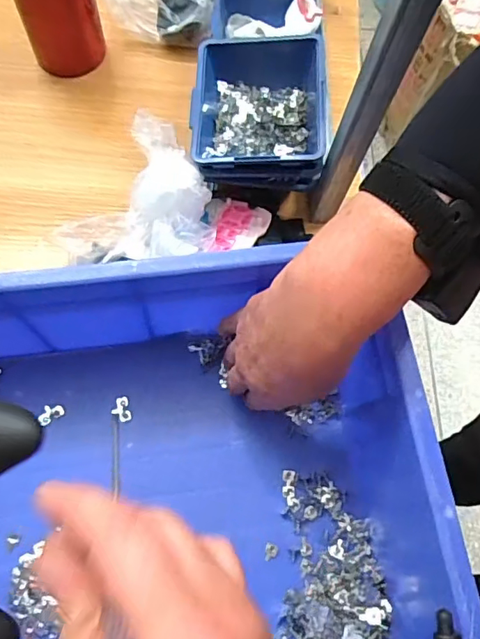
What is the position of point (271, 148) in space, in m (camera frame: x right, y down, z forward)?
(0.032, -0.174, 0.519)

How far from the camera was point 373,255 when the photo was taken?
0.910 feet

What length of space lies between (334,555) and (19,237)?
43.2 centimetres

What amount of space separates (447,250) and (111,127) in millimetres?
450

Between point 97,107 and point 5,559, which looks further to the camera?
point 97,107

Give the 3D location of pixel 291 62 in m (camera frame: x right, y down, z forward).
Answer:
(0.053, -0.263, 0.519)

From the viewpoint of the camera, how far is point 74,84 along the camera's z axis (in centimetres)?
61.1

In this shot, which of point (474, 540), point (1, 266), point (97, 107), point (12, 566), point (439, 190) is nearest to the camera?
point (439, 190)

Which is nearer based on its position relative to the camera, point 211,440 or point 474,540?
point 211,440

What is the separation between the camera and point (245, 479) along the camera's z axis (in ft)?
1.515

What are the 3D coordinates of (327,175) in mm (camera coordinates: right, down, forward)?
(87, -142, 504)

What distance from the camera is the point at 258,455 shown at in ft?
1.539

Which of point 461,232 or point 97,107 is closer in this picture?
point 461,232

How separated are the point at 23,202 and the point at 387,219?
42.4cm

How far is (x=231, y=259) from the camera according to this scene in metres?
0.370

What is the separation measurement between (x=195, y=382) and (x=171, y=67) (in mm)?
402

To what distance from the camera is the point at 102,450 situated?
46.6 centimetres

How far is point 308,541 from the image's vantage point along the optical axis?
441 millimetres

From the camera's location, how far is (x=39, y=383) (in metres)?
0.476

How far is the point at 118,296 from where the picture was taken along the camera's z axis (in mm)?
379

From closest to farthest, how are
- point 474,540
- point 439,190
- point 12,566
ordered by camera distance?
point 439,190 → point 12,566 → point 474,540

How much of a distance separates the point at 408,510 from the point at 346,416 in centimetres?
9.3

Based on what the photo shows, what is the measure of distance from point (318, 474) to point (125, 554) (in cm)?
32.4
